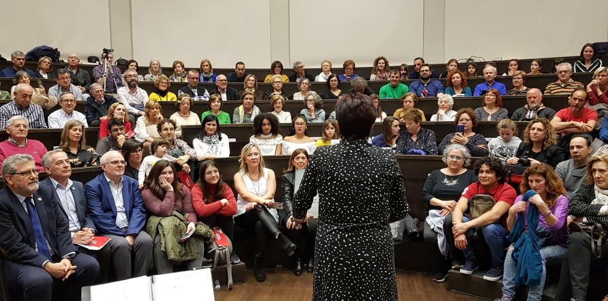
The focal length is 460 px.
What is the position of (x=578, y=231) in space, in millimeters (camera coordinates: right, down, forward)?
(1617, 478, 2711)

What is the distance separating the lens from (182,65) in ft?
23.5

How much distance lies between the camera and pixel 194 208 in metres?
3.43

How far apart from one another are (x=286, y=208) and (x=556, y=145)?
7.19 feet

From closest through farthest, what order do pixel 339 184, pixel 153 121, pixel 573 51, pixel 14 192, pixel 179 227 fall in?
1. pixel 339 184
2. pixel 14 192
3. pixel 179 227
4. pixel 153 121
5. pixel 573 51

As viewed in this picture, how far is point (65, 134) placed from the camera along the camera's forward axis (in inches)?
142

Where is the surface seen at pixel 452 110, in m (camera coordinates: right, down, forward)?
(1.71, -0.46, 5.29)

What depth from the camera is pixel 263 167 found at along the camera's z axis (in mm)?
3771

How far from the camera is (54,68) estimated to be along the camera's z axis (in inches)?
276

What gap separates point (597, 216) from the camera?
8.79 ft

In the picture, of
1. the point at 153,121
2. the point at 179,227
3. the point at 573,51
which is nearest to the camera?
the point at 179,227

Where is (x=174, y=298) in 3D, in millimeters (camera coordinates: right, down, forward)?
(-648, 739, 2295)

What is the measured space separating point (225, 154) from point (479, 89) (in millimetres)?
3444

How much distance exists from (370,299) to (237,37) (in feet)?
26.8

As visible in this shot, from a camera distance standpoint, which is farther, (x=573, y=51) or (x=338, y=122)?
(x=573, y=51)

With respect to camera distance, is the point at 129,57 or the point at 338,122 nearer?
the point at 338,122

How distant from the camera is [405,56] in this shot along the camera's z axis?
880 centimetres

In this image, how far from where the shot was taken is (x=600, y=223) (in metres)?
2.65

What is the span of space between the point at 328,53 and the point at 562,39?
13.5ft

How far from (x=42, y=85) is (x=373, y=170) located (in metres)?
5.61

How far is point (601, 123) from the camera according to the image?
405cm

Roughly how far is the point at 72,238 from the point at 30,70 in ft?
15.4

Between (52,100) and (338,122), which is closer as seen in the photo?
(338,122)
